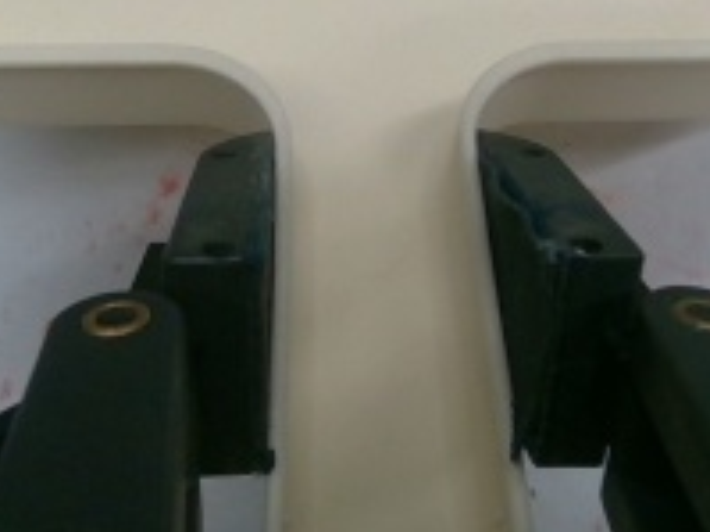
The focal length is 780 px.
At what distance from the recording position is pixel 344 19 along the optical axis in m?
0.126

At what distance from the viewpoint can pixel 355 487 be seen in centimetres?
9.3

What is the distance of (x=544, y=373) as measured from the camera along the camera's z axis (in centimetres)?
7.7

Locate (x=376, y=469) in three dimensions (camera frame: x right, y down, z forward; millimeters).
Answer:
(3, 24, 94)

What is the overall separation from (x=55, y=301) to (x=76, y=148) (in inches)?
1.29

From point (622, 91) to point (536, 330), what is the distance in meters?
0.048

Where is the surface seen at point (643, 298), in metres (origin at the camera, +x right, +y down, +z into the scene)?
(0.027, 0.003, 0.073)

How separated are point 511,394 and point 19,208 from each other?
0.367 ft

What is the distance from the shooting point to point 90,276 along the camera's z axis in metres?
0.148

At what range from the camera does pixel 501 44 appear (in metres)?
0.124

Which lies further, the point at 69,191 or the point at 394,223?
the point at 69,191

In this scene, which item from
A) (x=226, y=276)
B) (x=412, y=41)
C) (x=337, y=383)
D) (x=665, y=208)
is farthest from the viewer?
(x=665, y=208)

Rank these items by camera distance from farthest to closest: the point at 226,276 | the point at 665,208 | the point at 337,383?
the point at 665,208, the point at 337,383, the point at 226,276

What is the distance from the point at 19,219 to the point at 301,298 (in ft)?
0.258

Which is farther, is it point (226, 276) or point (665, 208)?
point (665, 208)

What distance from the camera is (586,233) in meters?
0.075

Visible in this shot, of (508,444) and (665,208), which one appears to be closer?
(508,444)

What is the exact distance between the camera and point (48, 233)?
0.151 meters

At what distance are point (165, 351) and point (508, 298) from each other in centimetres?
3.9

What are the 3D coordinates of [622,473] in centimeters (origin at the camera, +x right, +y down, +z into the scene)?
(2.5, 2.0, 7.5)

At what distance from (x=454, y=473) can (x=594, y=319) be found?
0.030 m

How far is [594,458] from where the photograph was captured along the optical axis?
0.081m

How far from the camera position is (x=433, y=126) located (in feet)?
0.378
